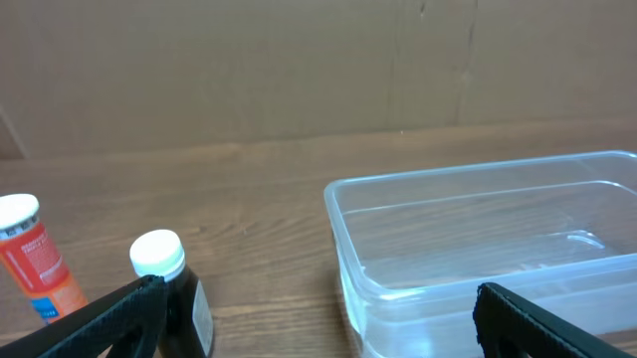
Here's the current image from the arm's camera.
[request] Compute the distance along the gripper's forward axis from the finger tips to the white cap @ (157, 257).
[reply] The white cap @ (157, 257) is 84mm ahead.
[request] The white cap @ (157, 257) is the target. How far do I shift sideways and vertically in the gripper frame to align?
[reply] Go 98mm to the left and 56mm down.
